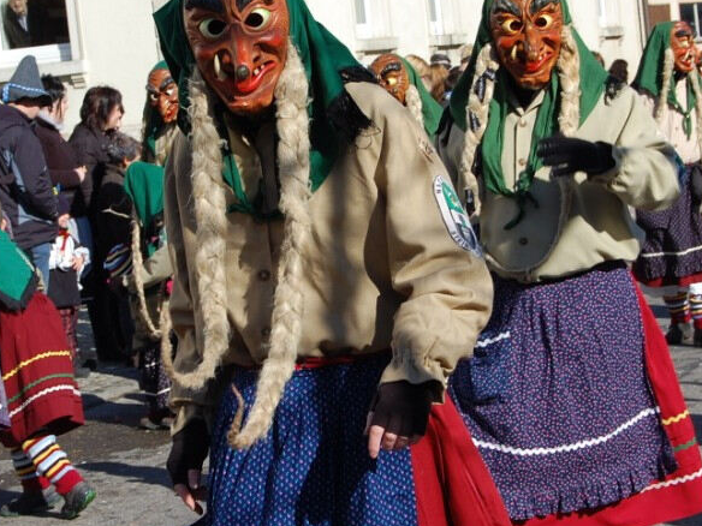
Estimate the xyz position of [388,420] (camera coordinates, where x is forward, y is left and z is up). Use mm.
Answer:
(3447, -74, -308)

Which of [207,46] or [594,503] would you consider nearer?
[207,46]

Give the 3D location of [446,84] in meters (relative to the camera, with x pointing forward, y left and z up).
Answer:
(13.09, -0.71, 1.33)

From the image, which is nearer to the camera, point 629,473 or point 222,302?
point 222,302

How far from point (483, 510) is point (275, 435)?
477mm

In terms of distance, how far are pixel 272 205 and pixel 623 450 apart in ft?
6.27

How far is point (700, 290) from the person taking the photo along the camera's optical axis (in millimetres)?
11048

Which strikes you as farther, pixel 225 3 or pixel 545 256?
pixel 545 256

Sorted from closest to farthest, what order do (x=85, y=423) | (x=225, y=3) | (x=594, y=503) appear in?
(x=225, y=3)
(x=594, y=503)
(x=85, y=423)

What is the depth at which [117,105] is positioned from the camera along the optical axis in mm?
11320

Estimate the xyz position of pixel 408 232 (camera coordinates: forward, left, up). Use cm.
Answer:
(357, -12, 6)

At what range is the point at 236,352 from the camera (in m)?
3.80

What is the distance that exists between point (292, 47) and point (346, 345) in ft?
2.09

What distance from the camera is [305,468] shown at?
3.66m

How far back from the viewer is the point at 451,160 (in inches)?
225

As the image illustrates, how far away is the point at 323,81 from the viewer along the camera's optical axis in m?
3.67

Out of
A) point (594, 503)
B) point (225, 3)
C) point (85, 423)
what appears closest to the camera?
point (225, 3)

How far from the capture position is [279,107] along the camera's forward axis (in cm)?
363

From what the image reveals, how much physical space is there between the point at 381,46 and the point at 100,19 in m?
4.44

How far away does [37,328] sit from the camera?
7776 mm

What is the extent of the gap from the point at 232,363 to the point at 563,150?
1.58 metres

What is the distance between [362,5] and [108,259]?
38.7 feet

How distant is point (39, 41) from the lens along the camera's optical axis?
688 inches
